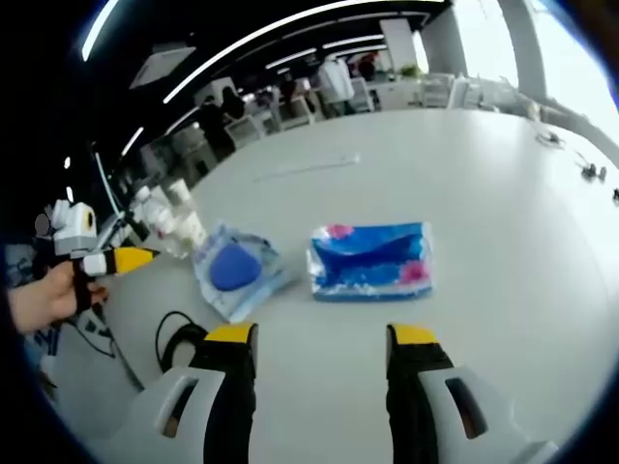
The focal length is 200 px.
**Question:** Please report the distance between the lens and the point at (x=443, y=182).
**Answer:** approx. 309 millimetres

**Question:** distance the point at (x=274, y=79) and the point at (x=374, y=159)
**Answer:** approx. 3653 millimetres

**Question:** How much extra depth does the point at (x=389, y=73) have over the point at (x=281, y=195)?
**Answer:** approx. 3419 millimetres

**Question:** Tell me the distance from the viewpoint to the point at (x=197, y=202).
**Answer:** approx. 625 millimetres

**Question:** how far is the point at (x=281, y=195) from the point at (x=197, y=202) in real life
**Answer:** approx. 393 millimetres

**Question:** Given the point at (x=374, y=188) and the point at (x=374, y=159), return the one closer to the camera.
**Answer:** the point at (x=374, y=188)

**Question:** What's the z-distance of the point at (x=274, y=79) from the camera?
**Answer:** approx. 2819 millimetres

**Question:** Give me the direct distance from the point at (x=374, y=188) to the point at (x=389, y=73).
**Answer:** approx. 5684 millimetres

